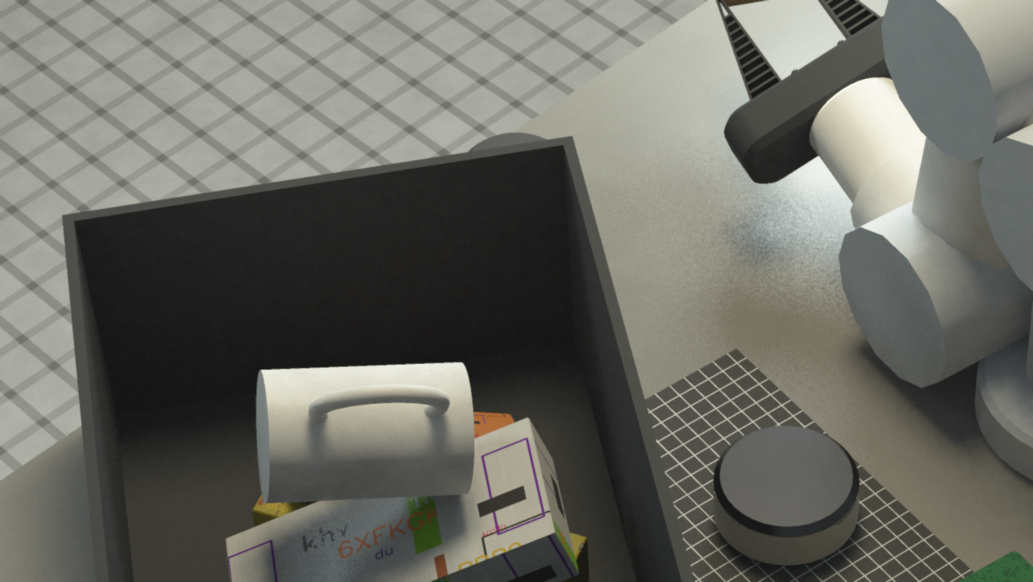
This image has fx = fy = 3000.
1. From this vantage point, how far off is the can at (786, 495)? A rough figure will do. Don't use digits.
one hundred seventy-three centimetres
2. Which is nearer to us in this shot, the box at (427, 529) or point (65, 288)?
the box at (427, 529)
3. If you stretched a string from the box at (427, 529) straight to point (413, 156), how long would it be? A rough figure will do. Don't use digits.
one hundred sixty-one centimetres
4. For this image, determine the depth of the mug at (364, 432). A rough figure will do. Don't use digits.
one hundred sixty-two centimetres
